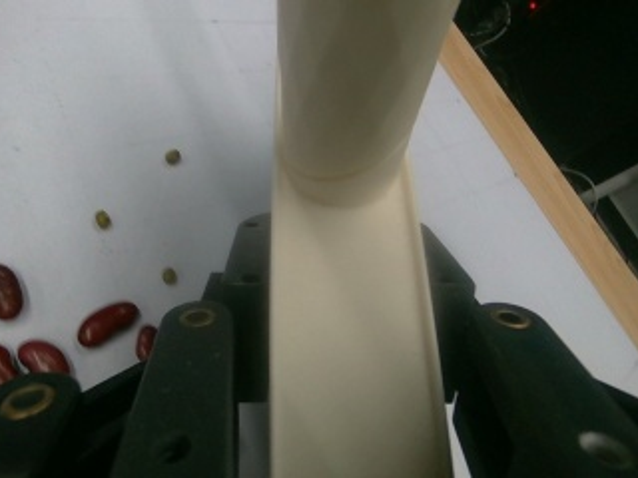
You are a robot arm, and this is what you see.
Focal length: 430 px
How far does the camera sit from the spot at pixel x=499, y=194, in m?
0.249 m

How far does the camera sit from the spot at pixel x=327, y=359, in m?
0.073 m

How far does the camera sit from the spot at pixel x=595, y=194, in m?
1.379 m

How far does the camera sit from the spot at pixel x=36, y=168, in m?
0.128 m

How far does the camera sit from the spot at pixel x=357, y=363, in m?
0.072 m

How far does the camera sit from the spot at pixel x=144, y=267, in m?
0.132 m

